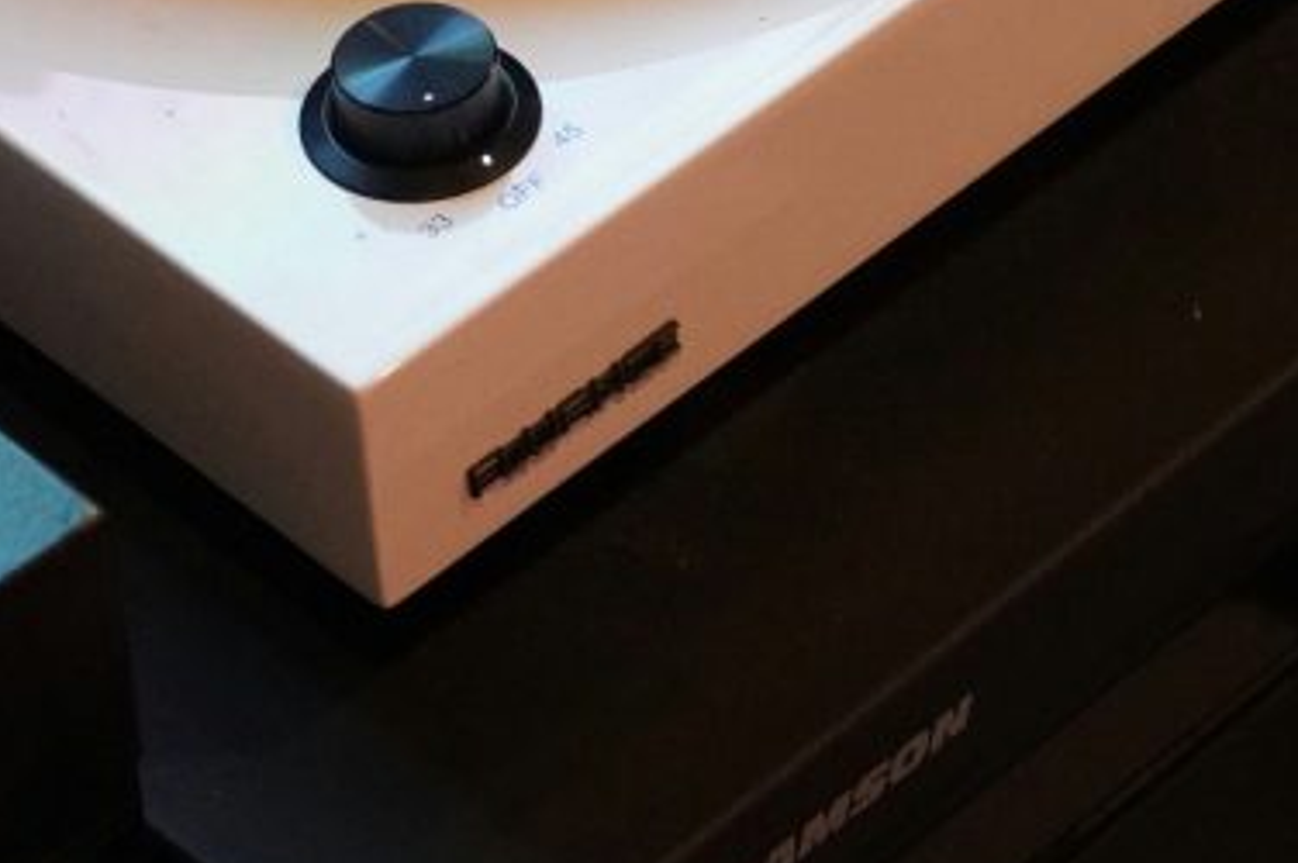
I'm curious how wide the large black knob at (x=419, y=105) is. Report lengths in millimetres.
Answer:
34 millimeters or so.
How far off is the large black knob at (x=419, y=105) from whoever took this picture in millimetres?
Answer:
Estimated at 1053 millimeters.
